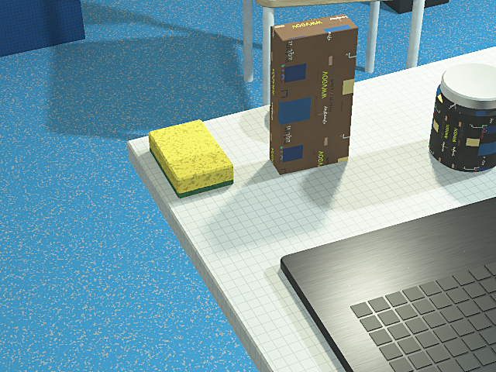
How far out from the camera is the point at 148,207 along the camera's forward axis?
7.228 ft

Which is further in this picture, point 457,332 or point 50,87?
point 50,87

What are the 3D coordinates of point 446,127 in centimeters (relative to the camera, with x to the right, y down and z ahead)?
(22.8, -6.7, 100.9)

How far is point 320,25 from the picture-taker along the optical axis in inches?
37.39

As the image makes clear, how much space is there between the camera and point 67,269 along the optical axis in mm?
2024

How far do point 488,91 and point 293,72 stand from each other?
22.4cm

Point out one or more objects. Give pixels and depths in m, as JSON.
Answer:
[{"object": "jar", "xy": [465, 118], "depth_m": 0.986}]

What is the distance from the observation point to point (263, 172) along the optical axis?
103.6cm

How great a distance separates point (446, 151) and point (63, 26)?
6.767 feet

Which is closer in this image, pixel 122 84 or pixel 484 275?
pixel 484 275

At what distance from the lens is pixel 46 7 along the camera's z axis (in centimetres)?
278.7

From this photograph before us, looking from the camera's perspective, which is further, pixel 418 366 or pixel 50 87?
pixel 50 87

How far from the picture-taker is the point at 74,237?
211.3 centimetres

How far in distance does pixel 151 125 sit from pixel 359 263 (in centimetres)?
167.3

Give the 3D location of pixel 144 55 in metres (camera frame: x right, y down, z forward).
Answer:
(-0.333, -0.421, 2.822)

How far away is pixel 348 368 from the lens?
78.5cm

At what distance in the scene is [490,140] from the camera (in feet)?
3.28

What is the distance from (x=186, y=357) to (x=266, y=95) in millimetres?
770
